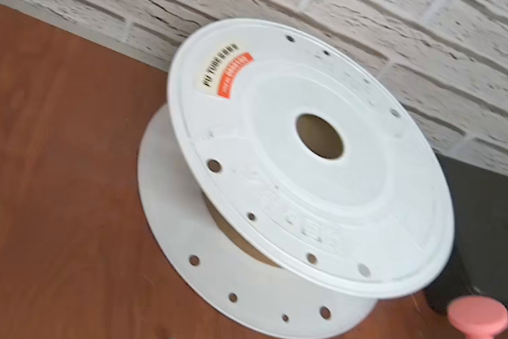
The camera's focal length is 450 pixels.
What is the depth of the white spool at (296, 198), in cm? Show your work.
Real span ~ 31.6 cm
Endpoints: (199, 29), (364, 316)
Span in the image = sqrt((364 - 199)**2 + (316 - 29)**2) = 331 px
Depth = focal length * real span / span in the image = 450 * 31.6 / 331 = 43.0 cm
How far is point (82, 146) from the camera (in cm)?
43.4
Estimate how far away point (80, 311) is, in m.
0.354
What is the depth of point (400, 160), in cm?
45.1
